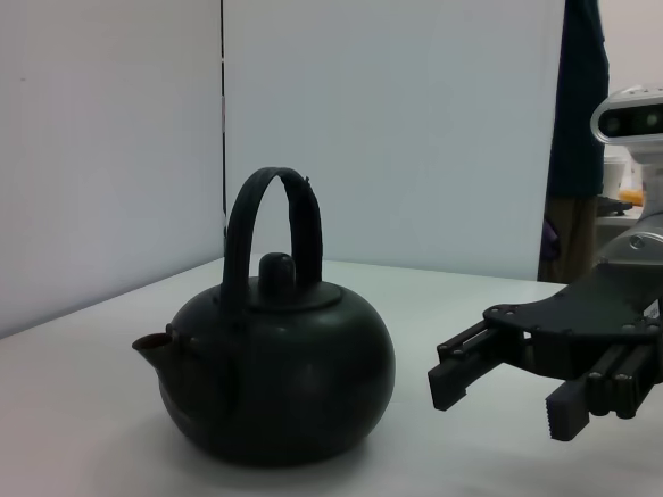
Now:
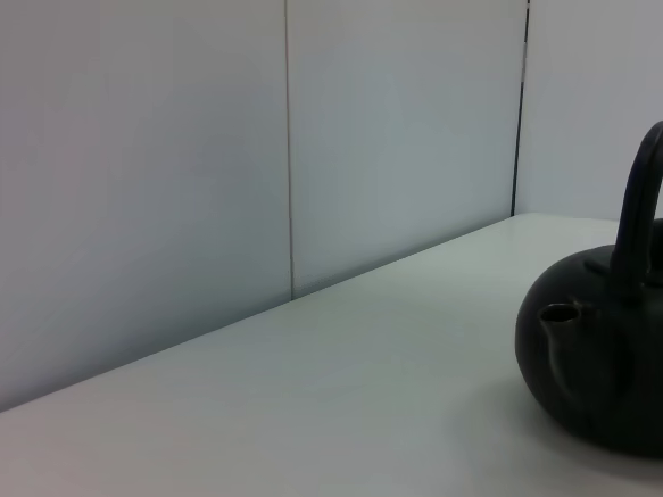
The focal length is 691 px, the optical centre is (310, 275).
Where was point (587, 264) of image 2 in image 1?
[214, 296]
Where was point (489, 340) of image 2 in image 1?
hidden
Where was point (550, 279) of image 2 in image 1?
[183, 311]
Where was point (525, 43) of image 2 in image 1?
[226, 96]
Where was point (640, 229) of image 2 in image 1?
[240, 261]
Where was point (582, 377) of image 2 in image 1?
[191, 399]
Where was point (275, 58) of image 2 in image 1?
out of view
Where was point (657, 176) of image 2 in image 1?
[252, 215]
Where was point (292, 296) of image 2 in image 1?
out of view
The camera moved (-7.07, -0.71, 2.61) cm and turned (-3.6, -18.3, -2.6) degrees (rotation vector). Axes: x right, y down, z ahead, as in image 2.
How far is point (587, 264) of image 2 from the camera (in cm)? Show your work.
Match in image 1: (214, 296)
Lens distortion: small
With the camera's turn undone = (214, 296) rotated by (3.6, 18.3, 2.6) degrees = (437, 253)
Disparity in x = 437 − 587 = -150 px
Pixels from centre = 437 − 310 = 127 px
Depth = (focal length × move right − pixels from centre × move ahead) / disparity = (691 × (-7.07) − 127 × 2.61) / (-150) = (-4885.37 − 331.47) / (-150) = -5216.84 / (-150) = 34.8 cm
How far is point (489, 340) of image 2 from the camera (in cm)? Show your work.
Match in image 1: hidden, so can't triangulate
Depth by eye ≈ 48.9 cm
